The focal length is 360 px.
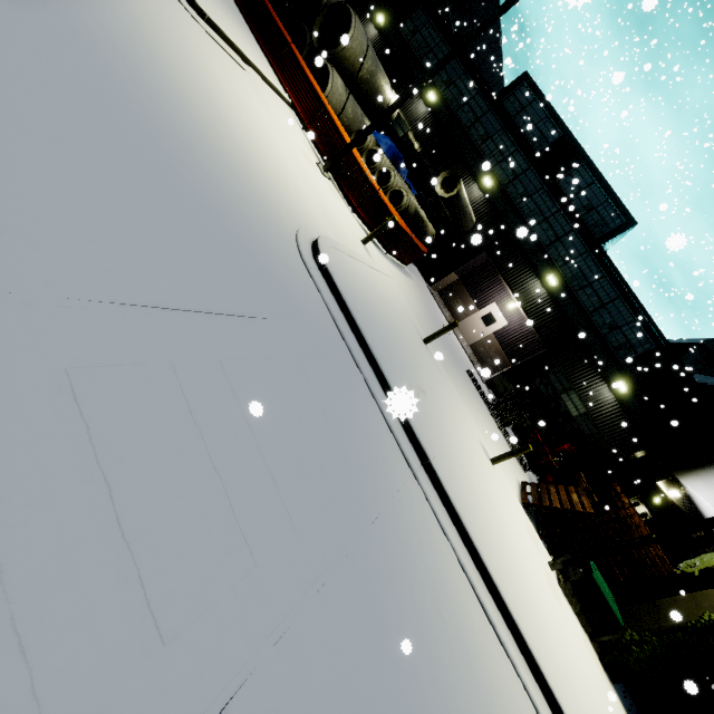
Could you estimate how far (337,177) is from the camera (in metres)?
12.7

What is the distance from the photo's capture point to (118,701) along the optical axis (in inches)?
73.1

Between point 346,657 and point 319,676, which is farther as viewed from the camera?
point 346,657

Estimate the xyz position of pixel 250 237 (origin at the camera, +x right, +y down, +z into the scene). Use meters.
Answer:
(-1.71, -1.92, 5.71)

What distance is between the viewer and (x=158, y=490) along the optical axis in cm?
257

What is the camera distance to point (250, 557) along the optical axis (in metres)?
2.88

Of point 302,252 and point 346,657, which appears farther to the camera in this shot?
point 302,252

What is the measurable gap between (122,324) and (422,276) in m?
18.9

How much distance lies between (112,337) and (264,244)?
11.8 feet

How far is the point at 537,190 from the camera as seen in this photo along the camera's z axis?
709 inches

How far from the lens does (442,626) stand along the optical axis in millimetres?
4621

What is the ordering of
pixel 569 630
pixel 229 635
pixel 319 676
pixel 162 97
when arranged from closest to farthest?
1. pixel 229 635
2. pixel 319 676
3. pixel 162 97
4. pixel 569 630

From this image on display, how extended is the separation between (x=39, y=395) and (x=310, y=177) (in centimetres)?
1001

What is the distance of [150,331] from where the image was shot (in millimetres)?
3199

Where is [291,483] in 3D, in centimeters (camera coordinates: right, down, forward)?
(-67, 131, 369)

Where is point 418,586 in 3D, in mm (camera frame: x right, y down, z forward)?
(806, 2983, 4645)

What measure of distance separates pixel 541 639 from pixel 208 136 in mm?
10919

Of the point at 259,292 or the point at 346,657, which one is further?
the point at 259,292

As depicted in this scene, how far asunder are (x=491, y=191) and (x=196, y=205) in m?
18.0

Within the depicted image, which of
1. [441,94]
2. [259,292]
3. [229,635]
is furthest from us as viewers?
[441,94]

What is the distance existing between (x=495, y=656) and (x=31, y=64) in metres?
9.43

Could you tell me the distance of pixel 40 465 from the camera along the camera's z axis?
208cm

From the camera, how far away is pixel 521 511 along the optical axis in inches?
411
